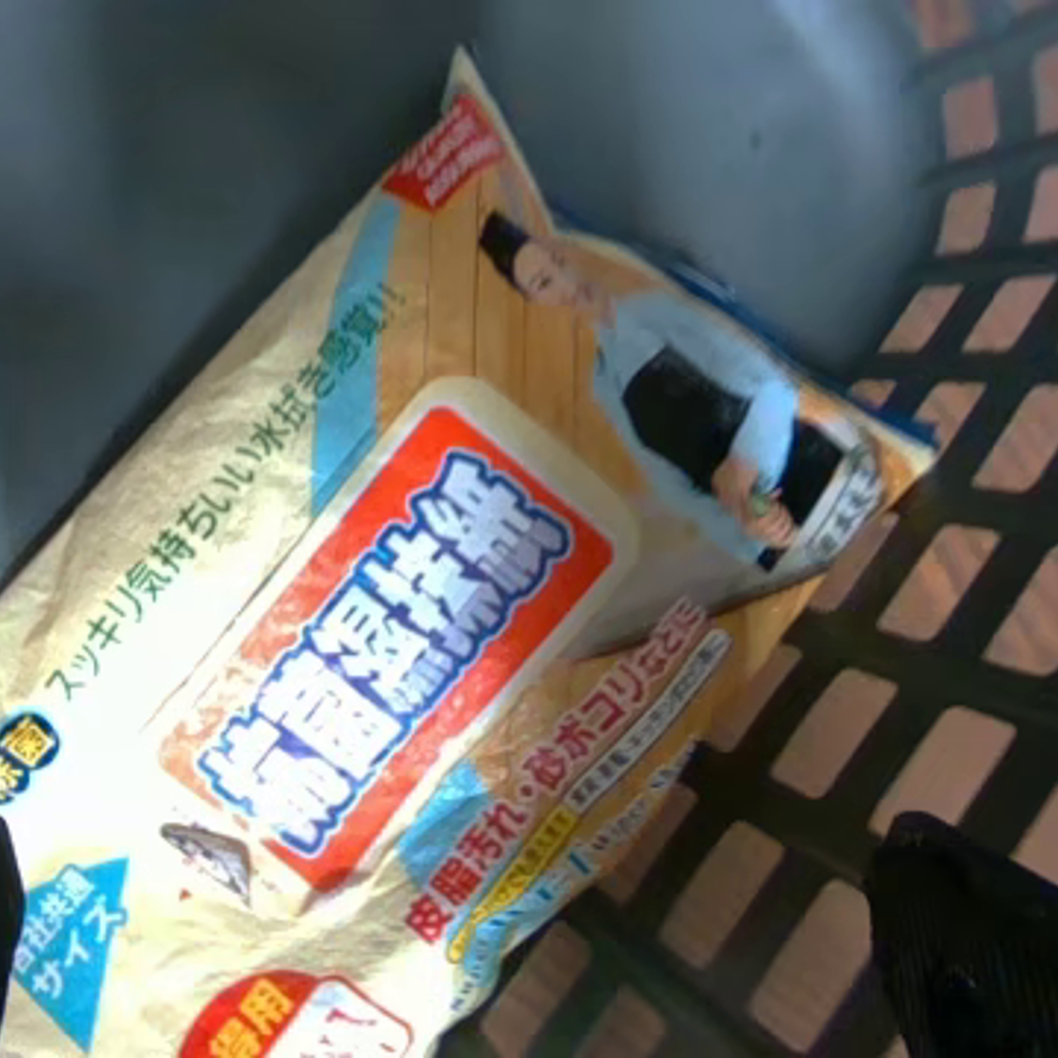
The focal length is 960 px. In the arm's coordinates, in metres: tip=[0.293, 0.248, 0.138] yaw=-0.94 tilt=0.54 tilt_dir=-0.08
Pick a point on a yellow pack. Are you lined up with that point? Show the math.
Yellow pack: at (321, 703)
Spot straight below the gripper: (270, 696)
Gap right in the image ~ 0.009 m
Gap up in the image ~ -0.001 m
Image right, in the arm's axes = (cos(yaw), sin(yaw)) = (cos(-0.94), sin(-0.94)) = (0.590, -0.808)
Image up, in the arm's axes = (-sin(yaw), cos(yaw)) = (0.808, 0.590)
Move = gap right * image right + gap up * image up = 0.009 * (0.590, -0.808) + (-0.001) * (0.808, 0.590) = (0.005, -0.008) m
New position = tip + move = (0.293, 0.248) + (0.005, -0.008) = (0.298, 0.240) m
Length of the move = sqrt(0.005**2 + (-0.008)**2) = 0.009 m
Lined up (within 0.02 m)? 0.009 < 0.02, so yes
